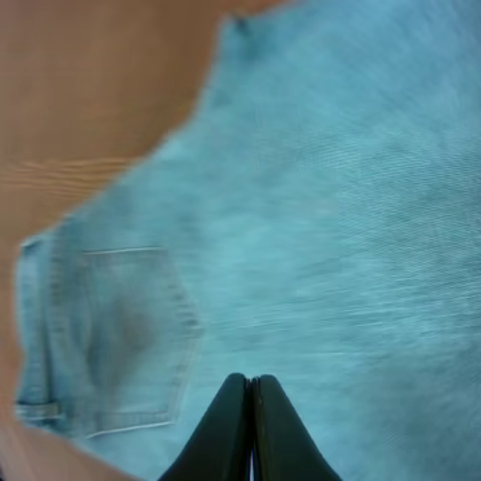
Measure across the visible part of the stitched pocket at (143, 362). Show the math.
True span ≈ 12.1 cm
Opposite edges: (132, 248), (150, 425)
Apparent span = √((150 − 132)² + (425 − 248)²) = 178 px
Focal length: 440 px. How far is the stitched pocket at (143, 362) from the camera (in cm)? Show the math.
Distance = focal length × true span / apparent span = 440 × 12.1 / 178 = 29.9 cm
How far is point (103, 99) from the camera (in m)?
0.41
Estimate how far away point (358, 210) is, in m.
0.15
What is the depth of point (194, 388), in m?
0.25
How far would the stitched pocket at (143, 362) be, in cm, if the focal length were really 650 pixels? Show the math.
Distance = focal length × true span / apparent span = 650 × 12.1 / 178 = 44.2 cm
